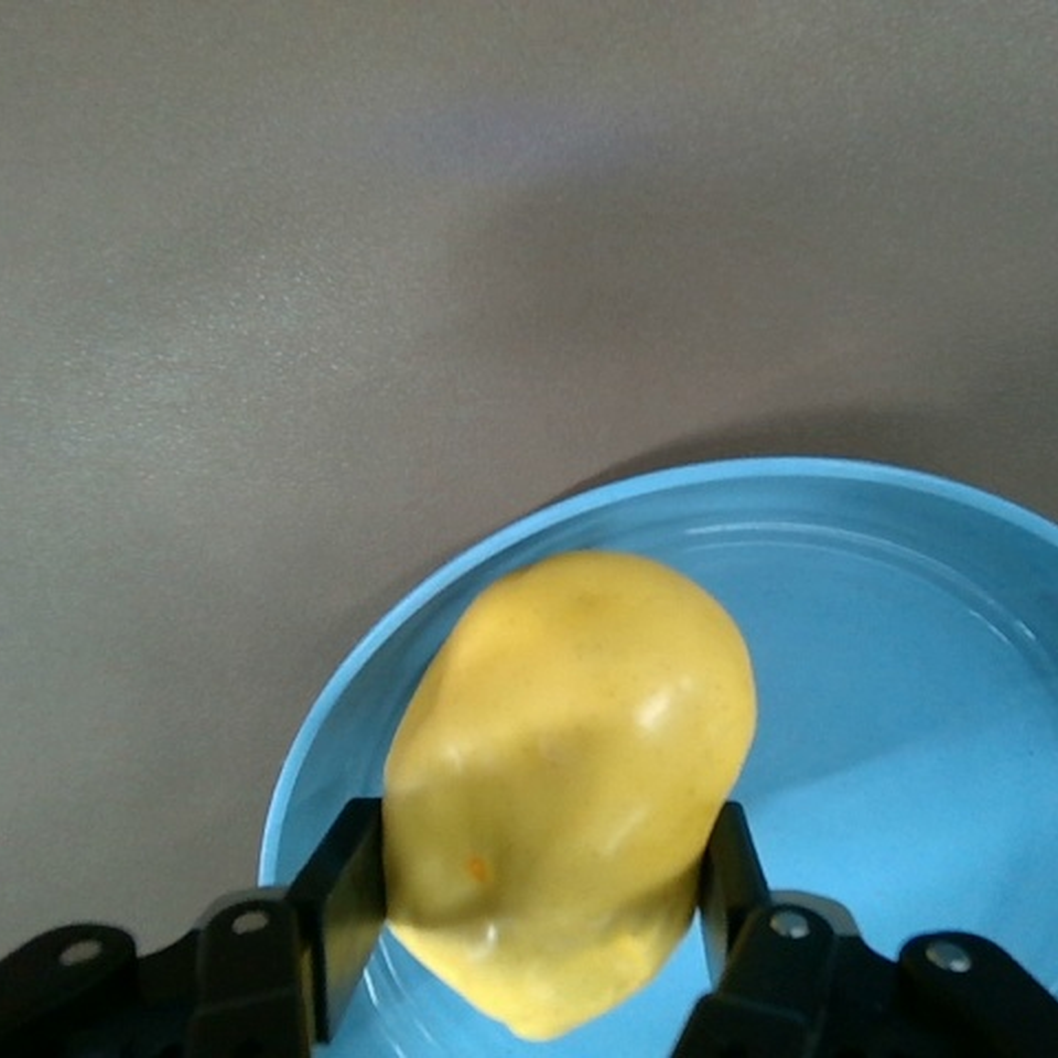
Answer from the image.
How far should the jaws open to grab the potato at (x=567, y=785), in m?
around 0.059 metres
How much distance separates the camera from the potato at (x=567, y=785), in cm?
around 13.4 centimetres
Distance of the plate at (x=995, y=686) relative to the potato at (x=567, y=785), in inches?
around 3.8 inches
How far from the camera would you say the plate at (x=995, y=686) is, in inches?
around 7.0 inches
